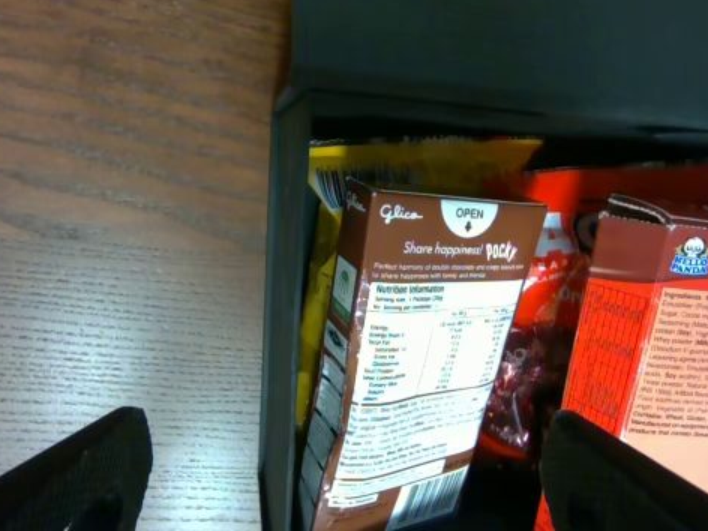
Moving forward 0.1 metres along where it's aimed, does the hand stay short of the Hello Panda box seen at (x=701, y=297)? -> no
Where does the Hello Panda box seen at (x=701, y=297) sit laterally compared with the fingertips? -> right by 12.5 centimetres
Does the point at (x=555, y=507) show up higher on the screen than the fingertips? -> no
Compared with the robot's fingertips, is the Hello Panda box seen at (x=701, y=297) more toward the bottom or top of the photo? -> top
